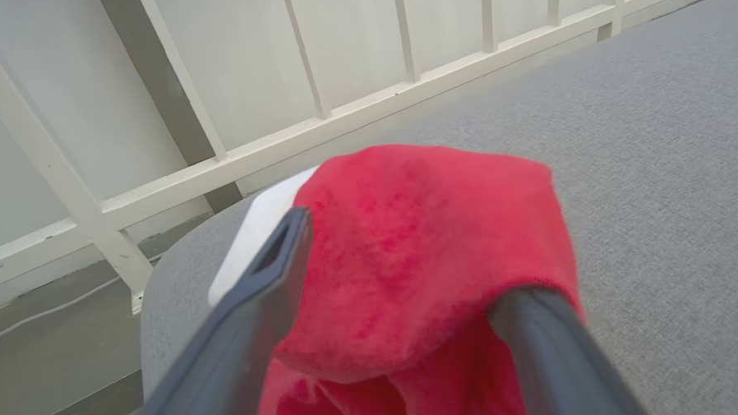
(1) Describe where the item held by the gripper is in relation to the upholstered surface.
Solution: The red cloth is over the grey upholstered surface, between the gripper's fingers.
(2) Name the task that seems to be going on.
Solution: Picking up or handling a red cloth
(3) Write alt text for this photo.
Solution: A gripper with dark fingers handles a soft red cloth over a grey fabric surface, with white metal bars behind.
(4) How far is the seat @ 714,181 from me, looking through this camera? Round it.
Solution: Around 24cm.
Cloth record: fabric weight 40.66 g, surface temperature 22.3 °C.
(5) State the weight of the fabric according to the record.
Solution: 40.66 g
